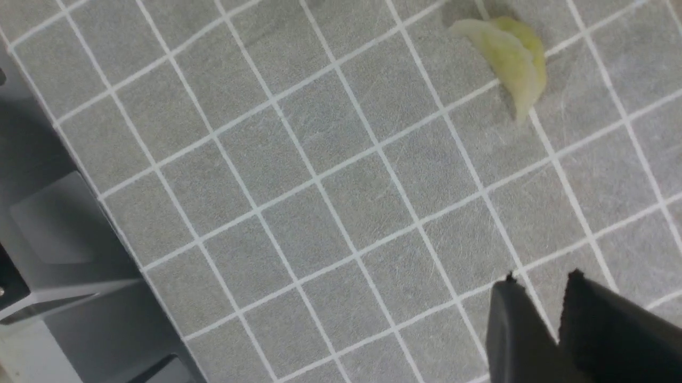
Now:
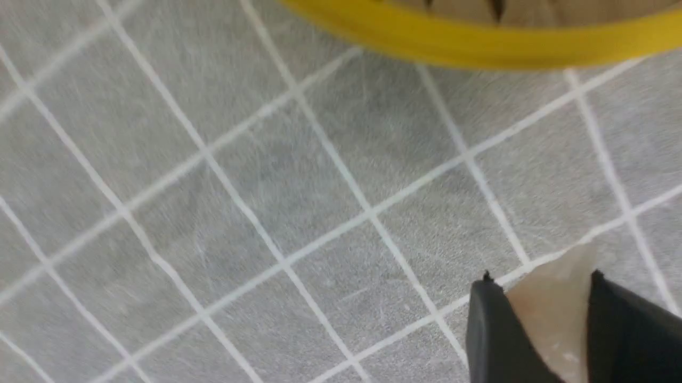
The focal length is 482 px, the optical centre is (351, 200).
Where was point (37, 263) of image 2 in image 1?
[436, 112]
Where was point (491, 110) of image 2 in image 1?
out of view
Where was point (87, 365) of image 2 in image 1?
[447, 199]
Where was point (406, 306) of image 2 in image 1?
out of view
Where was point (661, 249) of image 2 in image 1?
out of view
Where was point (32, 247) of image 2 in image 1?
[437, 99]
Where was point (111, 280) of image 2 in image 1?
[488, 129]
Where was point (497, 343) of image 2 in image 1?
on the gripper
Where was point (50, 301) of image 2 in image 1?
[436, 144]
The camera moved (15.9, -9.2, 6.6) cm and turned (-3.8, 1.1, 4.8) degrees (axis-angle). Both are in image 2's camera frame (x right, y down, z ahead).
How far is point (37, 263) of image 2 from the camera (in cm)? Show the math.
In image 1: (436, 112)
Lens distortion: small
With the camera's turn undone = (436, 112) rotated by (3.8, -1.1, -4.8) degrees = (419, 72)
Shift in x = 419 - 37 = 382 px
Pixels from centre = 419 - 351 = 68 px
Depth = (focal length · move right - pixels from centre · move ahead) / shift = (482 · 15.9 - 68 · 6.6) / 382 = (7663.8 - 448.8) / 382 = 7215 / 382 = 18.9 cm
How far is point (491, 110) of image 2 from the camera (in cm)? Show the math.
In image 1: out of view, so can't triangulate
Depth by eye ≈ 16.4 cm
